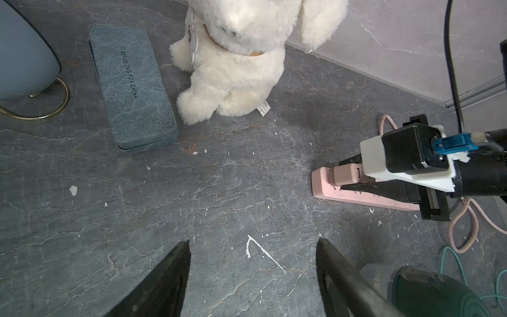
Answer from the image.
[request] Measure longest side of the blue-grey case.
[reply] around 6.3 inches
[request] How far from the camera would you say the pink power strip is?
[reply] around 10.7 inches
[request] Which one is less deep in the scene, the pink plug cube or the blue-grey case?
[reply] the blue-grey case
